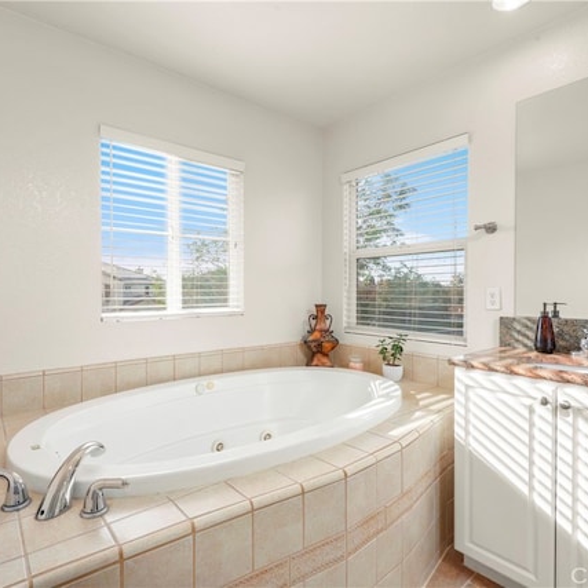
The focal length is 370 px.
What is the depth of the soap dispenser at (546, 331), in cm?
181.2
